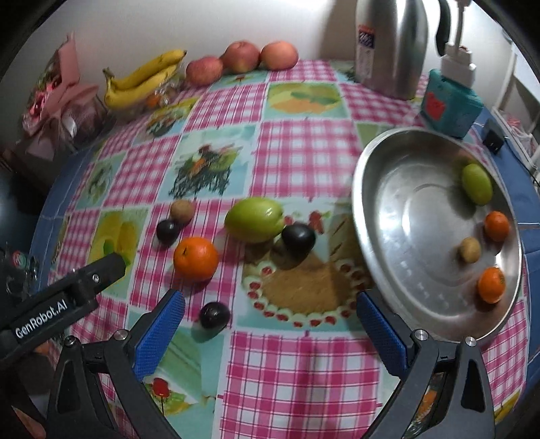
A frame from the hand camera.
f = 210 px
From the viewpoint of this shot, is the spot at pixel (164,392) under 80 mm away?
no

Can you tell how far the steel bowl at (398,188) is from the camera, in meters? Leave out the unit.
0.178

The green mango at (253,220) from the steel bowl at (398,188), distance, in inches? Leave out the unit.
5.9

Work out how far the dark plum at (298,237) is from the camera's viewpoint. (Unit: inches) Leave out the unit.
6.2

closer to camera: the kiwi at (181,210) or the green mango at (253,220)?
green mango

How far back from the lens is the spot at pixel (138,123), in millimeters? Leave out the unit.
323

